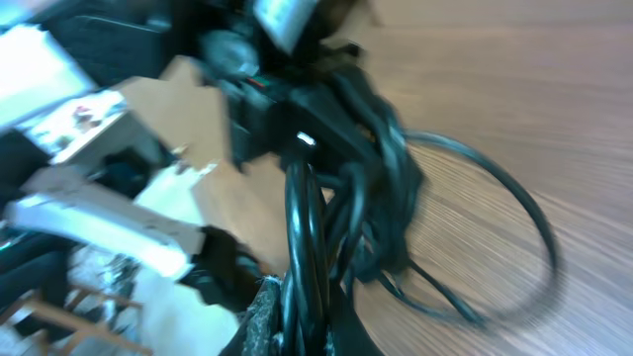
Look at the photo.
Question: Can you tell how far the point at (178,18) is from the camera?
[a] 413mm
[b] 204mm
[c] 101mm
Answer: b

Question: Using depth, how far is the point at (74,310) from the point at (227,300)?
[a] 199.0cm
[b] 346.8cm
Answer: a

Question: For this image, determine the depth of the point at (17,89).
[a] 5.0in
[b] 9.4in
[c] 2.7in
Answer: b

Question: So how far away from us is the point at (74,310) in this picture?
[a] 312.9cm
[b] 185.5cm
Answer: b

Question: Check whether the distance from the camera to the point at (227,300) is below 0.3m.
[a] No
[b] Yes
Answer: a

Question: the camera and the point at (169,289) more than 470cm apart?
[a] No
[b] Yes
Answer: a

